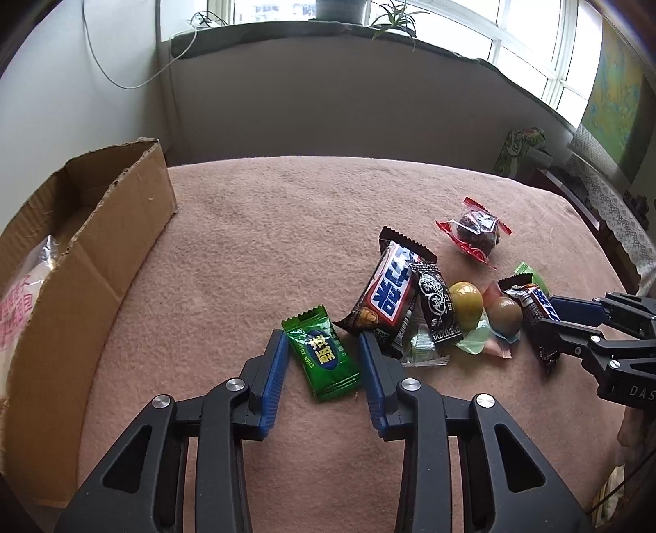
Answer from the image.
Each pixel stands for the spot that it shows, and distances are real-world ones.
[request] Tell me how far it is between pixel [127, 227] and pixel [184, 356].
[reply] Around 8.7 centimeters
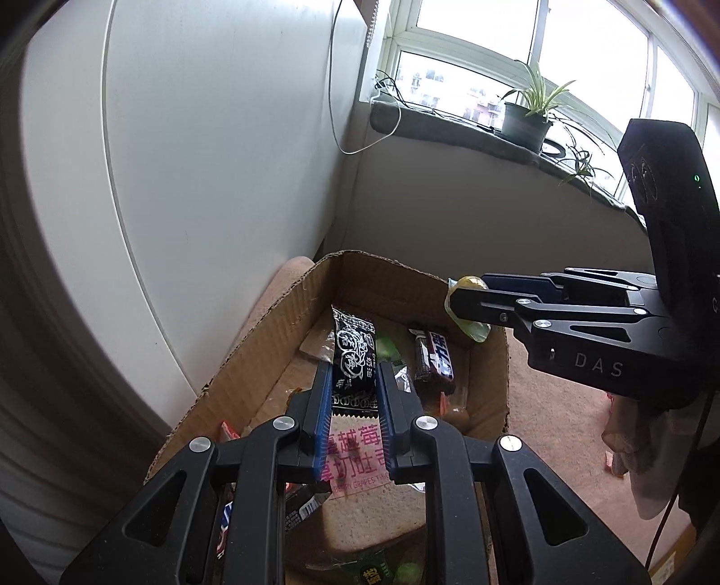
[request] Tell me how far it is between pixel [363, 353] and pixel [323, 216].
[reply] Around 48.6 centimeters
